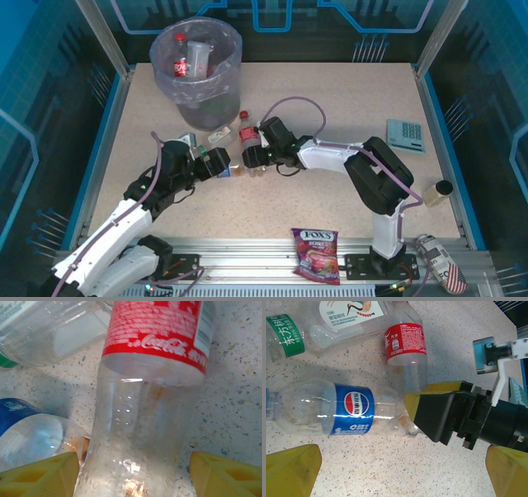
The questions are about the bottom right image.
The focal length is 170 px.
How long is a straight line from the fingertips to the blue-labelled bottle located at (348,406)?
1: 1.0 cm
2: 9.2 cm
3: 2.1 cm
4: 4.4 cm
Answer: 2
